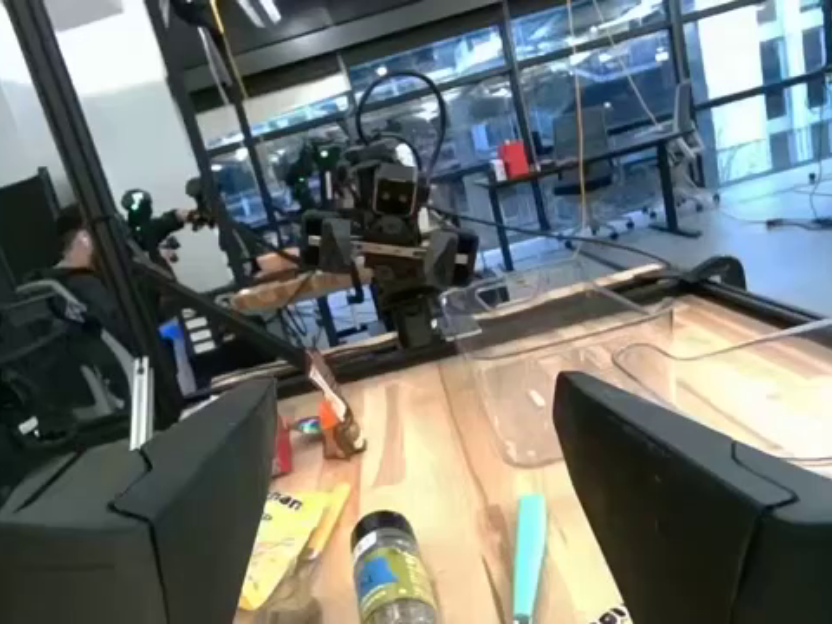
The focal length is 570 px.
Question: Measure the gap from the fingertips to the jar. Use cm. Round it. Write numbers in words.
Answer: Twenty-five centimetres.

